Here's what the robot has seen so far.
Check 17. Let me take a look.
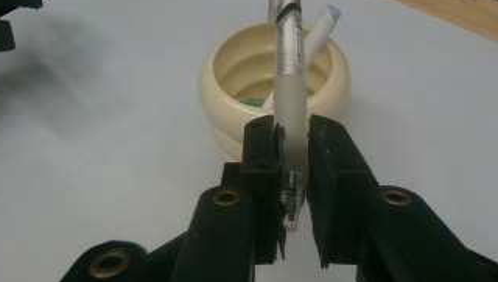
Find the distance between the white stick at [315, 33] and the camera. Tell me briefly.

It's roughly 21.2 centimetres from the lens.

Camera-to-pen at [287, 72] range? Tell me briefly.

The depth is 9.9 centimetres.

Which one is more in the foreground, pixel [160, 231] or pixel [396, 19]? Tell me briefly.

It looks like pixel [160, 231] is nearer.

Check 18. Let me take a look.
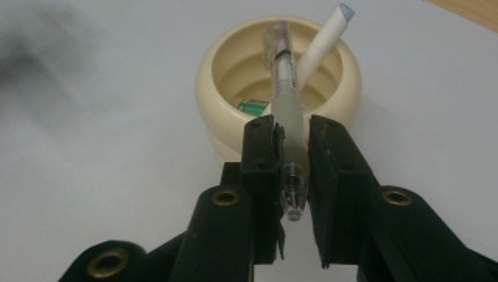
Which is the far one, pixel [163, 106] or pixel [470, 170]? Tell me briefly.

The more distant is pixel [163, 106].

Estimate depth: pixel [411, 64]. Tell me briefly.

The camera is 31.3 centimetres from pixel [411, 64].

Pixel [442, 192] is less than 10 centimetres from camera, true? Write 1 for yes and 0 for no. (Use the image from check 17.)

0

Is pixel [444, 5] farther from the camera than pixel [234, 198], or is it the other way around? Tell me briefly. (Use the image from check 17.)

That's pixel [444, 5].

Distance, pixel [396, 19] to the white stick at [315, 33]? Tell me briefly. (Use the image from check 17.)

It's about 21.0 centimetres.

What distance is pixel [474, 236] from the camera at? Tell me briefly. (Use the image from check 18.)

Roughly 23.6 centimetres.

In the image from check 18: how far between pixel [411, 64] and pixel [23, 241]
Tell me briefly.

That's roughly 36.1 centimetres.

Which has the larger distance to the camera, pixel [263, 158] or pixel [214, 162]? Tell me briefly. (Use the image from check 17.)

Probably pixel [214, 162].

